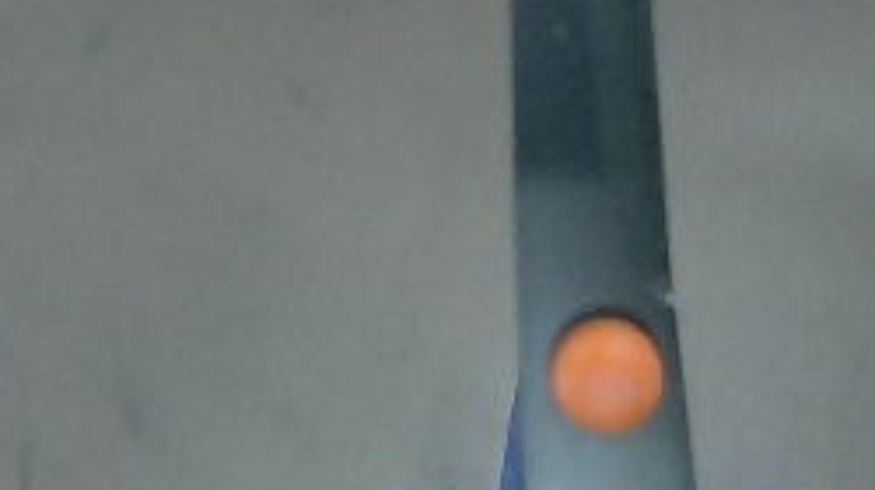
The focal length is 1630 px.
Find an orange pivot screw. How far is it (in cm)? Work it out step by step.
Position in the image: (607, 372)
Edges: (607, 316), (607, 432)
Apparent size = 432 - 316 = 116 px
Actual size ≈ 1.0 cm
Depth = focal length * actual size / apparent size = 1630 * 1.0 / 116 = 14.1 cm
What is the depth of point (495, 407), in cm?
39.3
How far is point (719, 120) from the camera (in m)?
0.380
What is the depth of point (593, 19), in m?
0.152
